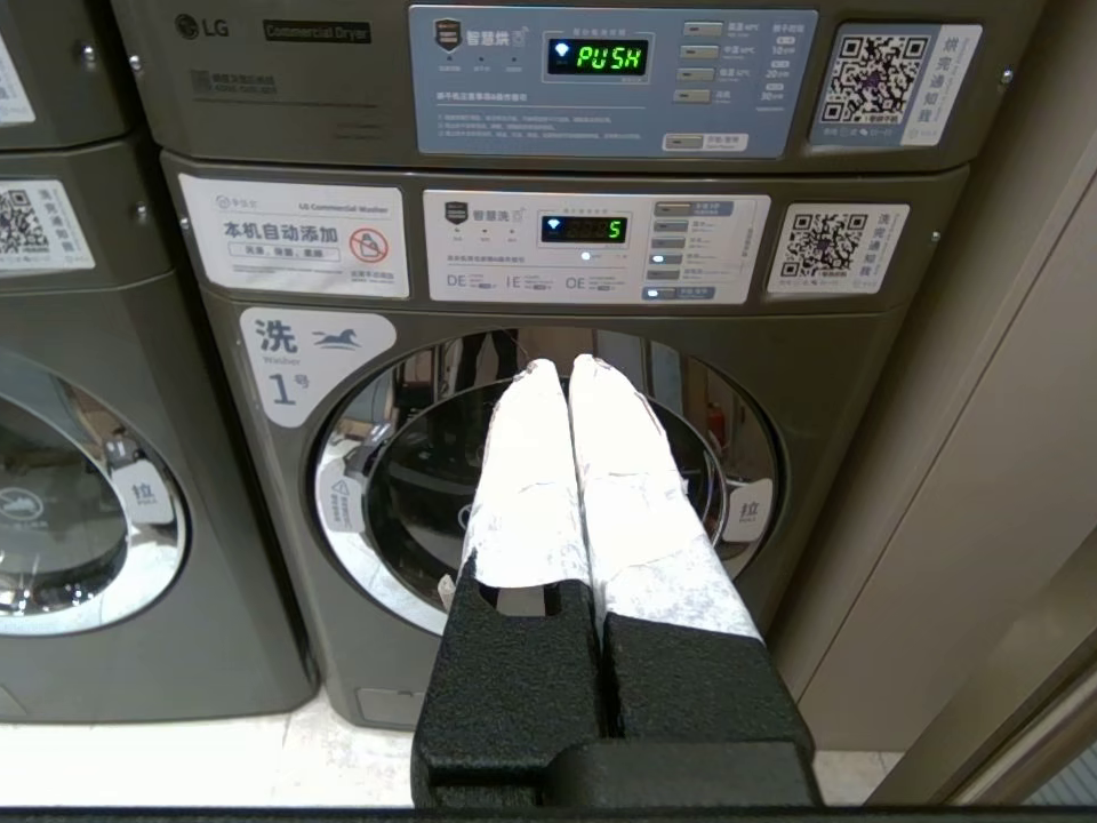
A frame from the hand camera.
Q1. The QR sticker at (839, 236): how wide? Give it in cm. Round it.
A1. 10cm

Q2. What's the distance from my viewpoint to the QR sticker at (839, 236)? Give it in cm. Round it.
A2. 62cm

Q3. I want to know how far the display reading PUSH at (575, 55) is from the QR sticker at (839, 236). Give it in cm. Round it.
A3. 27cm

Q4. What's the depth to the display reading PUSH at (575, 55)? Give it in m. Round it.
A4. 0.52m

